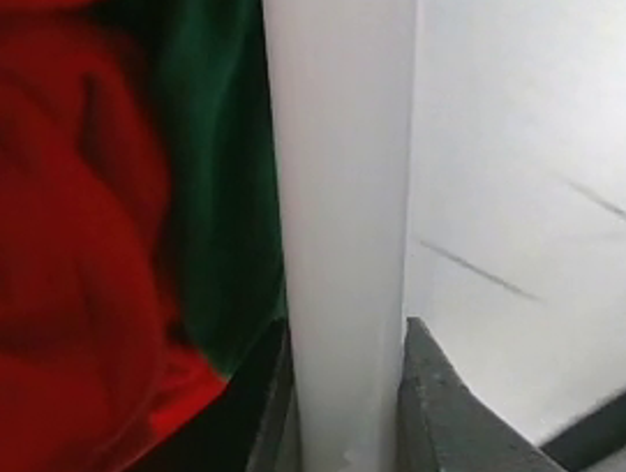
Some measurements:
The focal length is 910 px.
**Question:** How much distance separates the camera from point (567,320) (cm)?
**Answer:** Roughly 24.6 centimetres from the viewpoint.

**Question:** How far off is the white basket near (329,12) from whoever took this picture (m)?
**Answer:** Looks like 0.087 metres.

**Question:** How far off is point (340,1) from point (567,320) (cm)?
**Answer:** Somewhere around 17.9 centimetres.

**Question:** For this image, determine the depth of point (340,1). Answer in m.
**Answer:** Roughly 0.086 metres from the viewpoint.

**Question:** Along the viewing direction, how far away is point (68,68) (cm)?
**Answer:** It's 17.5 centimetres away.

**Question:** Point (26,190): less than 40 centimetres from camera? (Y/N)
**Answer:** Y

